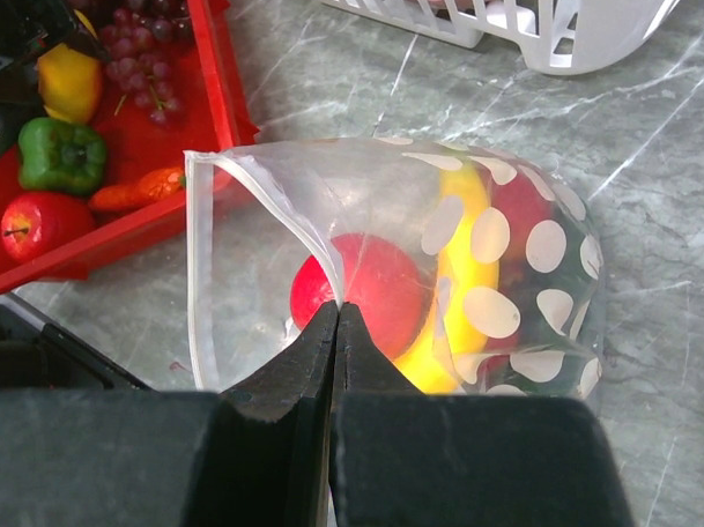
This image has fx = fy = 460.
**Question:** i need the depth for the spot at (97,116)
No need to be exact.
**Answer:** 19 in, roughly.

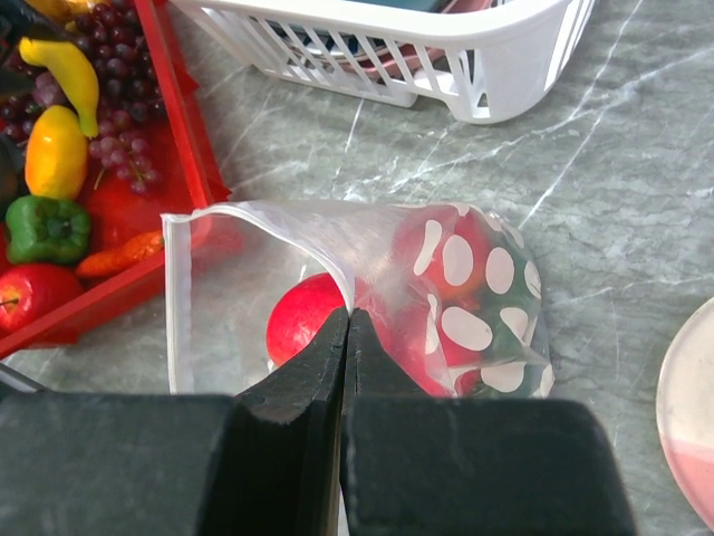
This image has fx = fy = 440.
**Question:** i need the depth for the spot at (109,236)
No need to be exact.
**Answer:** 19 in, roughly.

